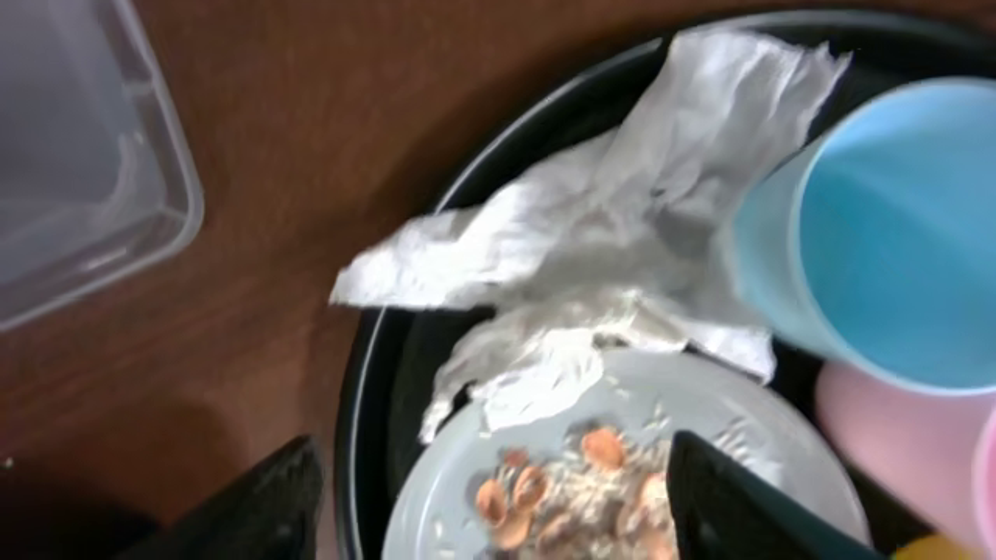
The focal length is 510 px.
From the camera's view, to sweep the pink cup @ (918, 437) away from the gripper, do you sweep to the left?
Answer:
No
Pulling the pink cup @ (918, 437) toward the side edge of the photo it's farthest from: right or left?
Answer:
Left
